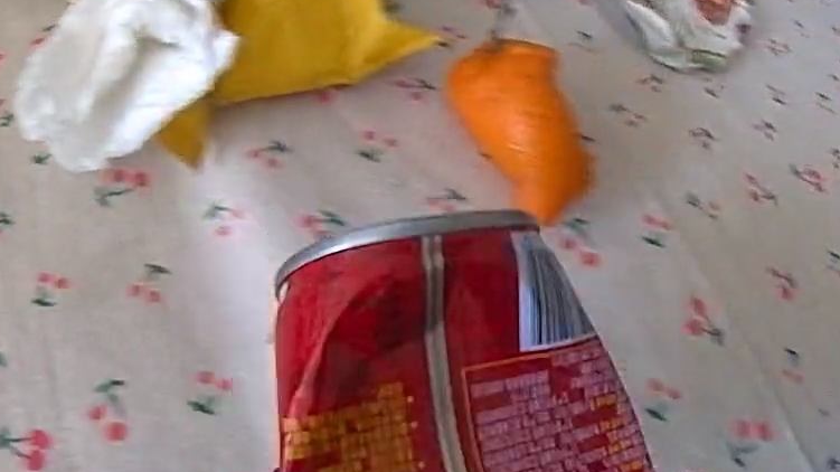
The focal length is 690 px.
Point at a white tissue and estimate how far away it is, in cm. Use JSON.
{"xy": [118, 68], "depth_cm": 17.7}
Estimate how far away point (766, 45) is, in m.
0.31
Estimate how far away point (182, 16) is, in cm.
17.4
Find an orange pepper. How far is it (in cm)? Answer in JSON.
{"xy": [520, 124], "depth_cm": 19.9}
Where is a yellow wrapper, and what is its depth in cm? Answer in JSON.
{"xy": [296, 1], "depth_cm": 20.6}
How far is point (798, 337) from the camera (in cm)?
22.6
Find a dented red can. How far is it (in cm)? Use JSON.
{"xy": [475, 460], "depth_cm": 9.9}
